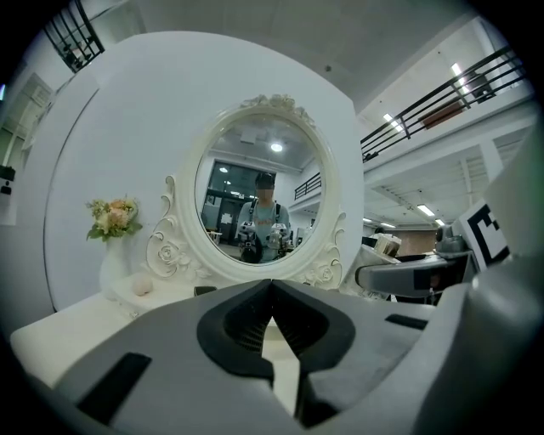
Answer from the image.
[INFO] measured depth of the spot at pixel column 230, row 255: 15.1 in
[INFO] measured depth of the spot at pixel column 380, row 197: 119.2 in
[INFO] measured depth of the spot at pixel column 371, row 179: 94.9 in
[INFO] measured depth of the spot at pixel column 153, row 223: 12.4 in
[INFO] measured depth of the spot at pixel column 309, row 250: 15.6 in
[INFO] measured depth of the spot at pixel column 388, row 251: 5.1 in
